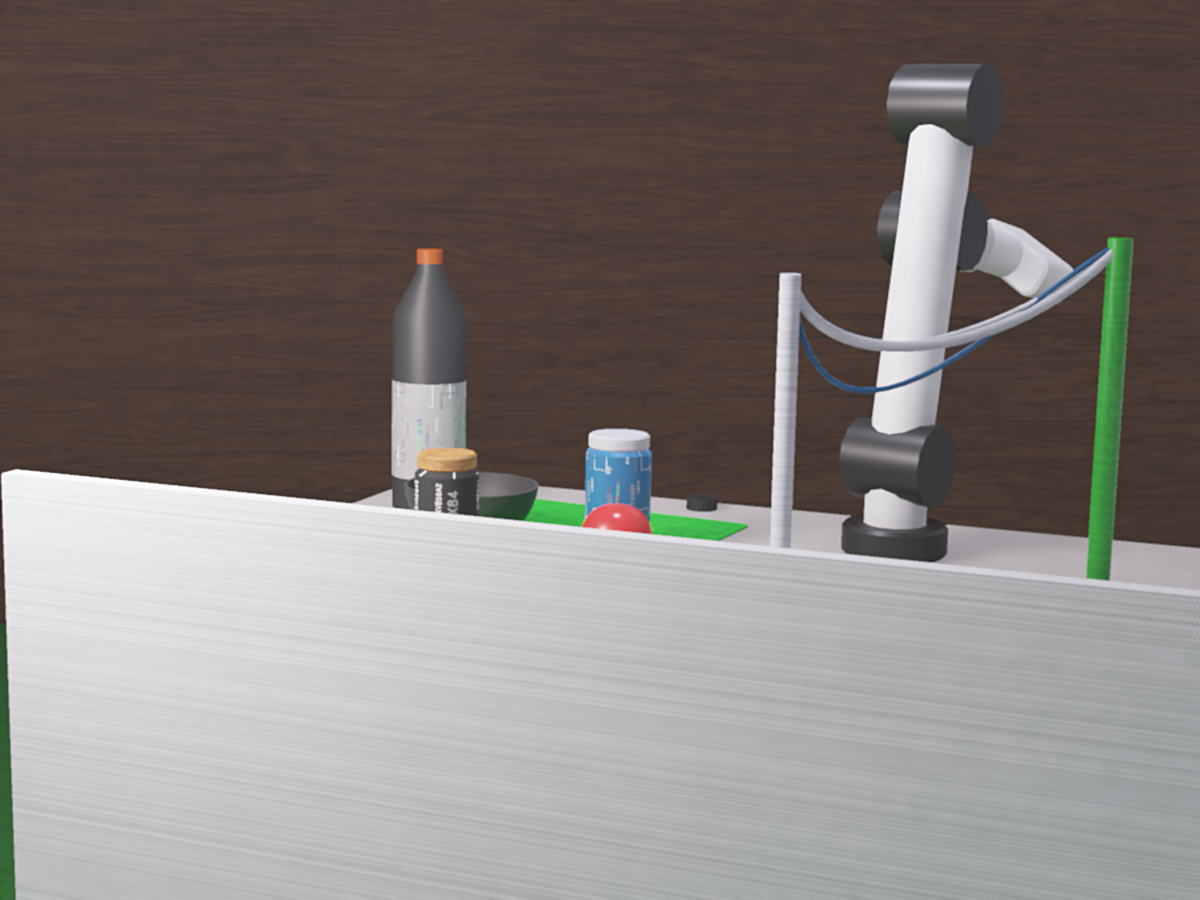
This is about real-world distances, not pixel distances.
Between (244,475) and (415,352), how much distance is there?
8.118 ft

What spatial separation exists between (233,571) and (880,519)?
757mm

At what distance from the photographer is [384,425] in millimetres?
4626

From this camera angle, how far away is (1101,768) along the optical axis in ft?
4.50

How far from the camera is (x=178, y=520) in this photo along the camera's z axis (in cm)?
162.7

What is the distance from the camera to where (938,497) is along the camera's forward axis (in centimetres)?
204.6

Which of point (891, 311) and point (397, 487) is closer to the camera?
point (891, 311)

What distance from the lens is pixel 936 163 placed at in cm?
202.1

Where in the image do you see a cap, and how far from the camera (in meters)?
[701, 502], 2.284 meters

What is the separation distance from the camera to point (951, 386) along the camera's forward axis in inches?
190.42

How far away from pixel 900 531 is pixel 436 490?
1.742 ft

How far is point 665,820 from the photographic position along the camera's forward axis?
4.932ft

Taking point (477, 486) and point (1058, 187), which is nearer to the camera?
point (477, 486)

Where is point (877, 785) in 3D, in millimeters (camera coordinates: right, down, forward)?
(212, 256, 1435)

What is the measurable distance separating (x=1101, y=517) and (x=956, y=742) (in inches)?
17.74

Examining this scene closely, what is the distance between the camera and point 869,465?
2036mm

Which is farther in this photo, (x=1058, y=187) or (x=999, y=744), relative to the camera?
(x=1058, y=187)

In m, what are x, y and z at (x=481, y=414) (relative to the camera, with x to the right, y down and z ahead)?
(-0.294, -0.088, 4.659)
